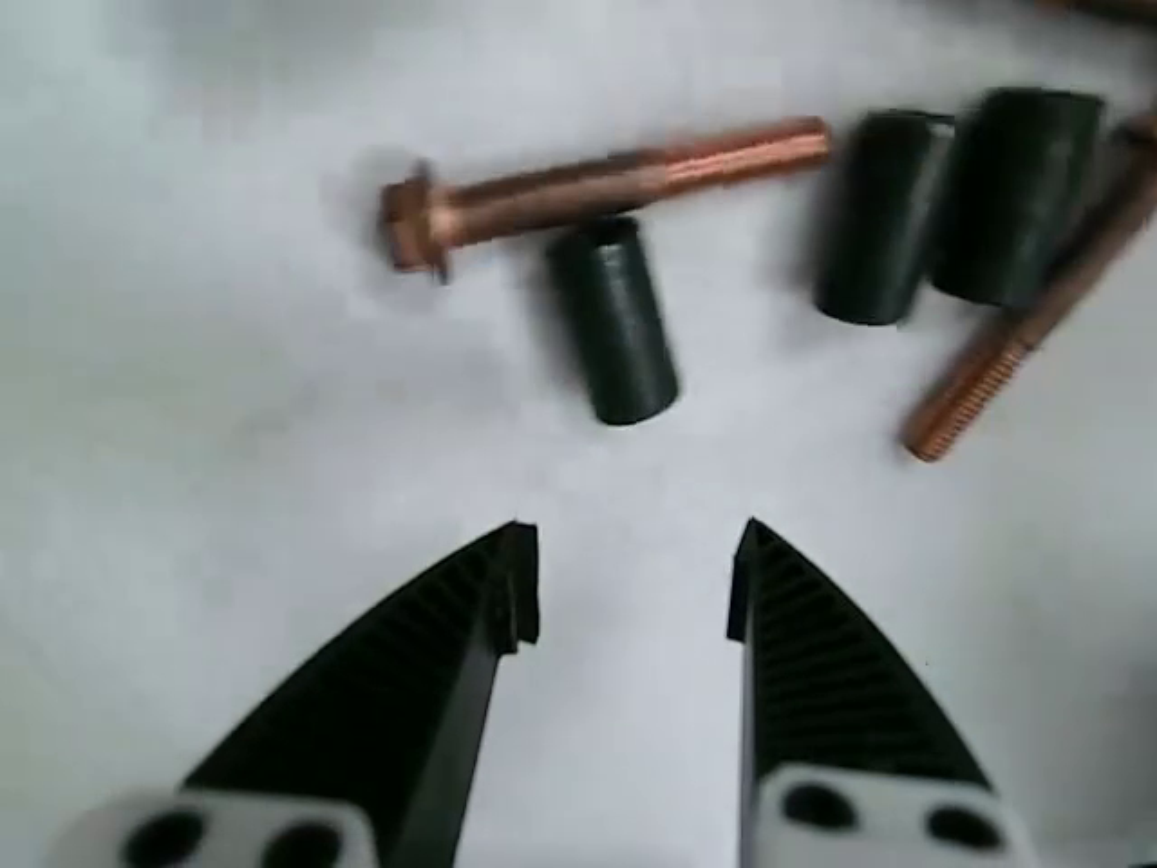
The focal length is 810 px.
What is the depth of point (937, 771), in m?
0.08
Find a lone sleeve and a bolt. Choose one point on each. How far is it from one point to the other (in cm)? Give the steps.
Lone sleeve: at (615, 322), depth ≈ 14.3 cm
Bolt: at (597, 183), depth ≈ 13.4 cm
Difference across the image ≈ 2.2 cm
Depth difference = 14.3 − 13.4 = 0.9 cm
Distance = √(difference across the image² + depth difference²) = √(2.2² + 0.9²) = 2.4 cm
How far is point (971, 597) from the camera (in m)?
0.19
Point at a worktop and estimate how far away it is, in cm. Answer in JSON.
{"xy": [216, 416], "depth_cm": 16.7}
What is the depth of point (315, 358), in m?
0.16
